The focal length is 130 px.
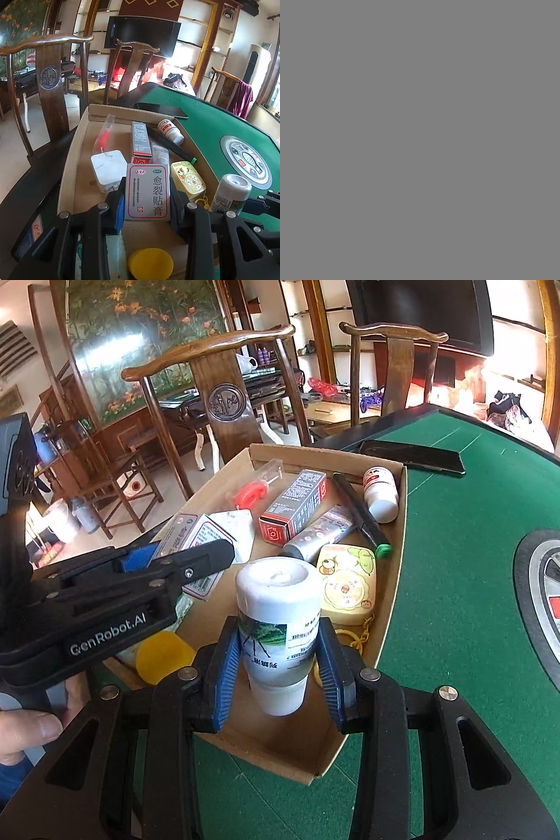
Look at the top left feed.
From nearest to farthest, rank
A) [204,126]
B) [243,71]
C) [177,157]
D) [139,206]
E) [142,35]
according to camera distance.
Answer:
[139,206] → [177,157] → [204,126] → [243,71] → [142,35]

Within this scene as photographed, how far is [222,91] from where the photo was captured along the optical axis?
3.671 ft

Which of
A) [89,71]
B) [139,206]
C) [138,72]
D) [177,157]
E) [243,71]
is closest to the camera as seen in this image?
[139,206]

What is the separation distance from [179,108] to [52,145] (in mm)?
604

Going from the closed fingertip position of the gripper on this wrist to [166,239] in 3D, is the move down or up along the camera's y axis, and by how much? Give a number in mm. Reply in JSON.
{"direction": "down", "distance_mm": 79}

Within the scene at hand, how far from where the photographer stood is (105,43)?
1910mm

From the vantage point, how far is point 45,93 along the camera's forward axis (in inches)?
17.11

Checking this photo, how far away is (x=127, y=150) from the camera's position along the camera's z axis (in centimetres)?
23.1

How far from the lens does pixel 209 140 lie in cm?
33.8

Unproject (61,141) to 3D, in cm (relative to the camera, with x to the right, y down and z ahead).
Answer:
(-15.4, 0.1, 23.0)

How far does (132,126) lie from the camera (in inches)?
9.62

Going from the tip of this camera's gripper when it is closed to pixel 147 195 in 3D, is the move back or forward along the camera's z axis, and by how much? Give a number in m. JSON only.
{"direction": "back", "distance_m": 0.037}

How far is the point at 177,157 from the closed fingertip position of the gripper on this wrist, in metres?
0.130

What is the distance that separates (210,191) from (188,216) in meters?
0.138

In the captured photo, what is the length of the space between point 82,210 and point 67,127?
1.879 ft

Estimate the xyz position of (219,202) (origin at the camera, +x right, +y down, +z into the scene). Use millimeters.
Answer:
(72, 56, 95)

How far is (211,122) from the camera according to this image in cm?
44.4

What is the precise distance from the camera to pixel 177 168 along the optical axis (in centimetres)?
19.6

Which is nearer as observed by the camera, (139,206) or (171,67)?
(139,206)

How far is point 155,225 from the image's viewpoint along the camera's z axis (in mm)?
137

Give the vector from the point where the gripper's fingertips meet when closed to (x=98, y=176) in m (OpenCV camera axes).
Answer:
(-0.057, 0.003, 0.024)

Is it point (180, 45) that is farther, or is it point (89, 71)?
point (89, 71)

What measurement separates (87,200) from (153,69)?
7.685 ft

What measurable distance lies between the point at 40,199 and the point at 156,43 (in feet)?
7.591

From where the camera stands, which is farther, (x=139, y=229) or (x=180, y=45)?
(x=180, y=45)

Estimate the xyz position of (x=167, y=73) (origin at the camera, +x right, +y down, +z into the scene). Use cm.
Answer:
(46.4, -114.5, 204.9)

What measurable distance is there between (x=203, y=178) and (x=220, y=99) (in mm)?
1284
